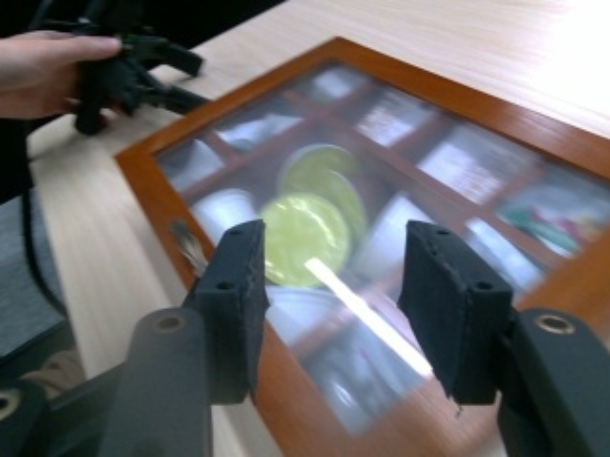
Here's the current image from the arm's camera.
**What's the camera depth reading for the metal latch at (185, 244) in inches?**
8.3

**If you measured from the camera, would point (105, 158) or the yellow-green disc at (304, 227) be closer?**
yellow-green disc at (304, 227)

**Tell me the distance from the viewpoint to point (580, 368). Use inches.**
2.3

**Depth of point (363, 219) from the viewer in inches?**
8.3

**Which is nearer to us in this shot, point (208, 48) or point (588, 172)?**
point (588, 172)

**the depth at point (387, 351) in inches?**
6.4

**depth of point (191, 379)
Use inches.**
2.2

